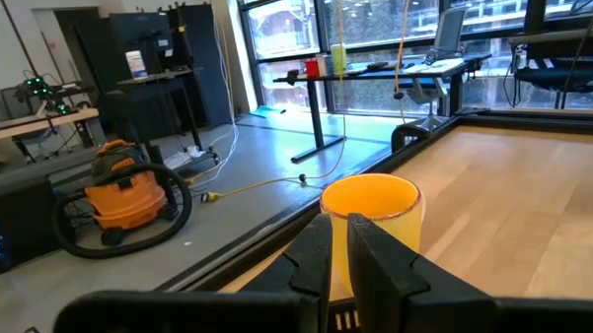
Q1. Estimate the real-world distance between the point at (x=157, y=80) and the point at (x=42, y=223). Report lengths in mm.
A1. The distance is about 1251 mm.

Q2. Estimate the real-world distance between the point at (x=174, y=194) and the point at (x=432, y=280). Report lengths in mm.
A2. The distance is about 2136 mm.

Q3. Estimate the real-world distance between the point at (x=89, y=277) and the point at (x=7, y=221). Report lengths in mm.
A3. The distance is about 730 mm.

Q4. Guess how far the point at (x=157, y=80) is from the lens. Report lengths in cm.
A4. Around 248.1 cm.

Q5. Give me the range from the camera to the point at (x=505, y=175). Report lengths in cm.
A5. Maybe 45.8 cm.

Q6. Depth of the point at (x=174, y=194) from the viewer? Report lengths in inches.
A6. 80.1 in.

